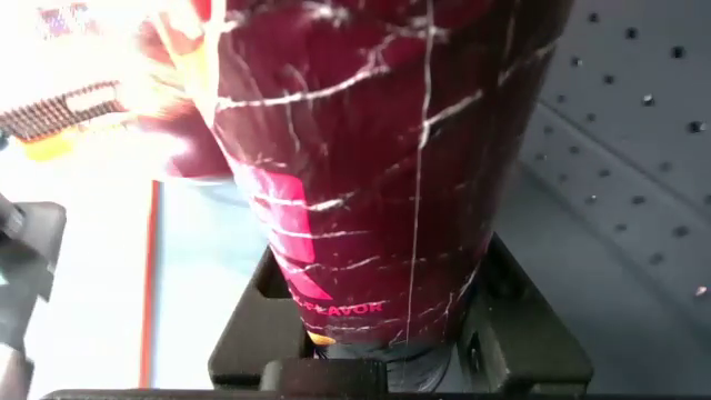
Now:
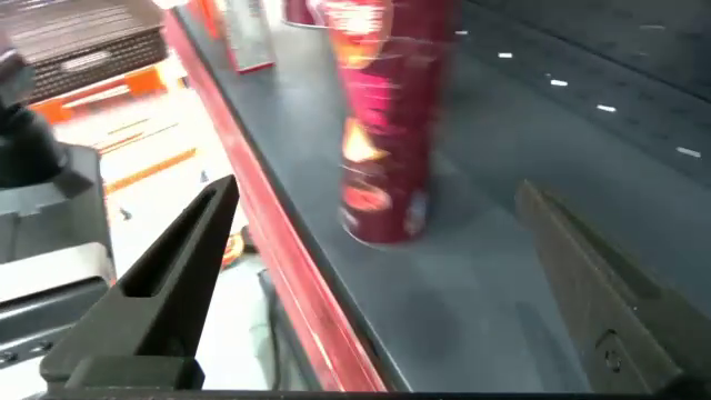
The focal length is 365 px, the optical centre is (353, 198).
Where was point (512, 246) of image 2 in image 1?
out of view
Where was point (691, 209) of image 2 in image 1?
out of view
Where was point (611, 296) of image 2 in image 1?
on the gripper
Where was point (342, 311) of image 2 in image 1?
out of view
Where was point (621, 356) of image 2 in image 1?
on the gripper
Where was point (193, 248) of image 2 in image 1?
on the gripper
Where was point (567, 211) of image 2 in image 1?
on the gripper
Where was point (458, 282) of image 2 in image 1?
out of view
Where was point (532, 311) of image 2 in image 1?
out of view
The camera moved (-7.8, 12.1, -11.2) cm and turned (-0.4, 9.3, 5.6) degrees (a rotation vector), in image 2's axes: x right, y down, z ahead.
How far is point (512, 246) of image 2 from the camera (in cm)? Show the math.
Same point in image 1: out of view, so can't triangulate
Estimated depth ≈ 26.6 cm
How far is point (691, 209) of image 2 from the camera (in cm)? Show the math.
Same point in image 1: out of view, so can't triangulate
Estimated depth ≈ 27.9 cm
